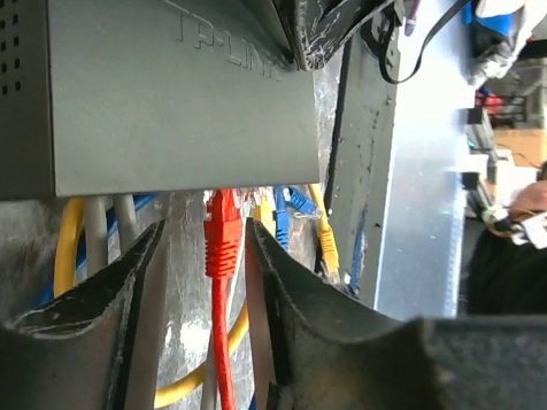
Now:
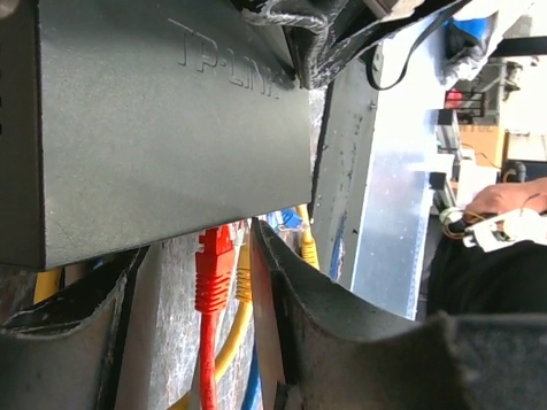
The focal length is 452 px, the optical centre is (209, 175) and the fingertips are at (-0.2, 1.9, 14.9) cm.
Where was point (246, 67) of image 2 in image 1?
[244, 48]
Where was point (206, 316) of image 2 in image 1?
[216, 281]
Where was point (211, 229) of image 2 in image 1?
[216, 196]
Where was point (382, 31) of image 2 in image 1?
[371, 4]
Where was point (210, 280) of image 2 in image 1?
[218, 246]
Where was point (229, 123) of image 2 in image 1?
[228, 97]
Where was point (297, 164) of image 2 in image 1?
[301, 143]
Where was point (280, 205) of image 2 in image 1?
[286, 179]
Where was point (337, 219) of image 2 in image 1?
[357, 212]
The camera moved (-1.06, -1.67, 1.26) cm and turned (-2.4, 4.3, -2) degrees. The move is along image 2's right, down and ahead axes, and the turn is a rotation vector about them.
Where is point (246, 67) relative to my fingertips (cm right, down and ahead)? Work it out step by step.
In image 1: (244, 48)
Lens distortion: small
With the camera's turn undone = (244, 48) rotated by (2.4, -4.3, 2) degrees = (215, 29)
Shift in y = 29 − 67 = -38 px
Pixels from centre = 29 − 175 = -146 px
Depth = (focal length × move down − pixels from centre × move ahead) ÷ shift = (452 × (-1.67) − (-146) × 1.26) ÷ (-38) = (-754.84 − (-183.96)) ÷ (-38) = -570.88 ÷ (-38) = 15.0 cm
Right of the camera = (x − centre x) × depth ÷ focal length = (246 − 209) × 15.0 ÷ 452 = 1.2 cm
Down from the camera = (y − centre y) × depth ÷ focal length = (67 − 175) × 15.0 ÷ 452 = -3.6 cm
From the fingertips = (right, down, depth) − fingertips = (1.2, -3.6, 15.0) − (-0.2, 1.9, 14.9) = (1.4, -5.5, 0.1) cm
If I closed now, would that point be between the fingertips? no
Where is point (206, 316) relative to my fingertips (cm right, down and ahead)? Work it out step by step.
In image 1: (216, 281)
Lens distortion: small
With the camera's turn undone = (216, 281) rotated by (2.4, -4.3, 2) degrees = (179, 261)
Shift in y = 261 − 316 = -55 px
Pixels from centre = 261 − 175 = 86 px
Depth = (focal length × move down − pixels from centre × move ahead) ÷ shift = (452 × (-1.67) − 86 × 1.26) ÷ (-55) = (-754.84 − 108.36) ÷ (-55) = -863.2 ÷ (-55) = 15.7 cm
Right of the camera = (x − centre x) × depth ÷ focal length = (206 − 209) × 15.7 ÷ 452 = -0.1 cm
Down from the camera = (y − centre y) × depth ÷ focal length = (316 − 175) × 15.7 ÷ 452 = 4.9 cm
From the fingertips = (right, down, depth) − fingertips = (-0.1, 4.9, 15.7) − (-0.2, 1.9, 14.9) = (0.1, 3.0, 0.8) cm
If I closed now, would that point be between the fingertips? no
